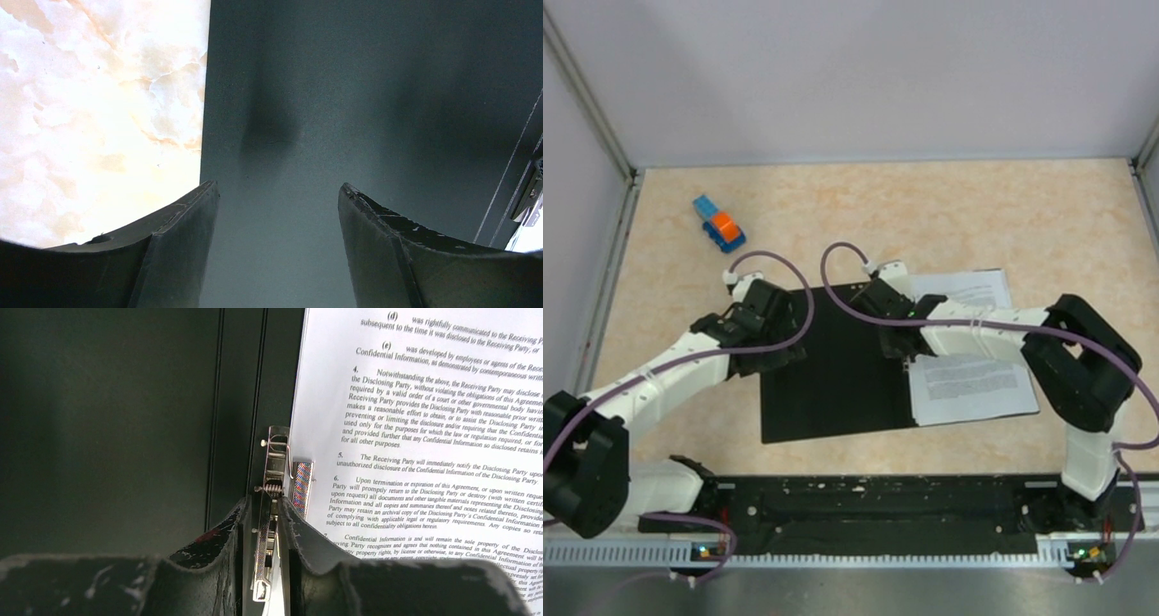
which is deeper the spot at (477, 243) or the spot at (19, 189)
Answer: the spot at (477, 243)
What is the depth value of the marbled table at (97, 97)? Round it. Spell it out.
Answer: sixteen centimetres
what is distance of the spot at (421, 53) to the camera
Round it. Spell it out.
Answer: eighteen centimetres
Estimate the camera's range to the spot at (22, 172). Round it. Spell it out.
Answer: seventeen centimetres
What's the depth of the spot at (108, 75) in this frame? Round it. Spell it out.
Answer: sixteen centimetres
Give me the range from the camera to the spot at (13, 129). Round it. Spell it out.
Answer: sixteen centimetres
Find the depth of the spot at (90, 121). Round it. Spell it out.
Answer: seventeen centimetres
